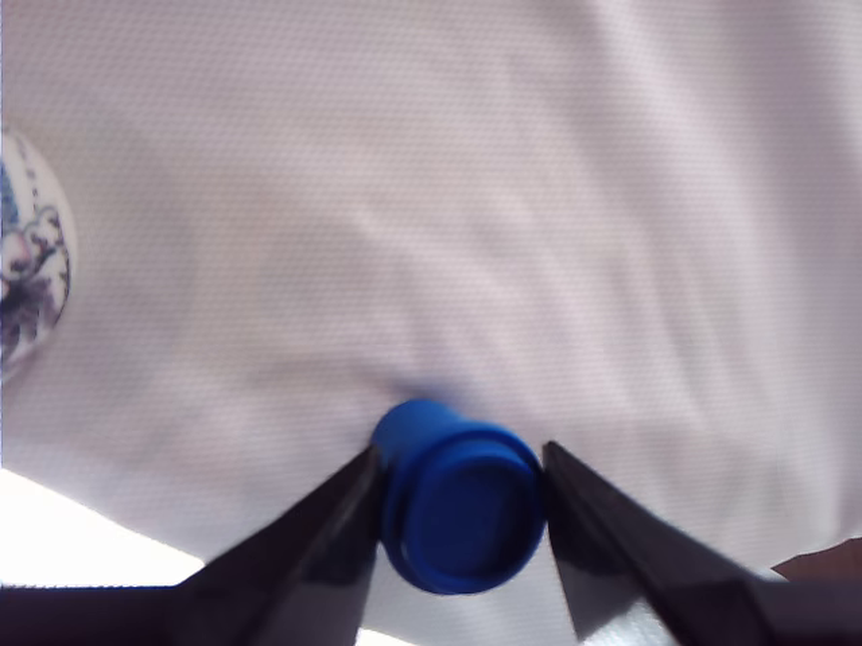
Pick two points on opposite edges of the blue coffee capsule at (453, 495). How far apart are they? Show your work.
Actual span ≈ 3.2 cm
Edges: (381, 502), (542, 488)
Span in the image = √((542 - 381)² + (502 - 488)²) = 162 px
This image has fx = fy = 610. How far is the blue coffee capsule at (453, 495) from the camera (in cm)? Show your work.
Distance = focal length · actual span / span in the image = 610 · 3.2 / 162 = 12.0 cm
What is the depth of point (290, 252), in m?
0.151
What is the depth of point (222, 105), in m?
0.142
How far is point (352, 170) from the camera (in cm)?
15.1
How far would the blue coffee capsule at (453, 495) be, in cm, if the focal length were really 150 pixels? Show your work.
Distance = focal length · actual span / span in the image = 150 · 3.2 / 162 = 3.0 cm
